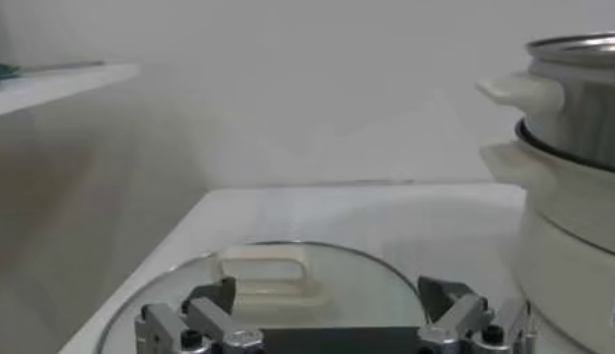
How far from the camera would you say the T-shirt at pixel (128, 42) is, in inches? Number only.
no T-shirt visible
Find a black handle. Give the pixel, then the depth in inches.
not in this picture
